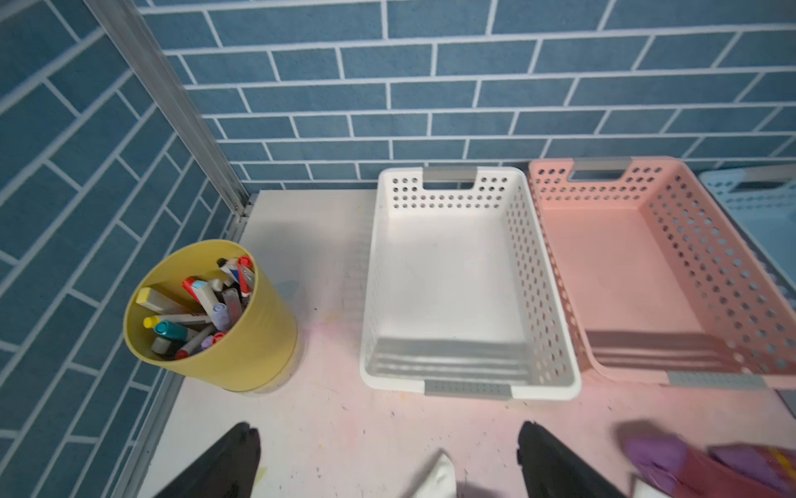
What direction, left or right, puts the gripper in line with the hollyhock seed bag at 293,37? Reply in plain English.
I'd need a view that shows the hollyhock seed bag, and this one doesn't.

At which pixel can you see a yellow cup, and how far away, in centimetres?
241,345, 24 centimeters

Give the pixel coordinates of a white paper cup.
I can't answer that: there isn't a white paper cup in the photo.

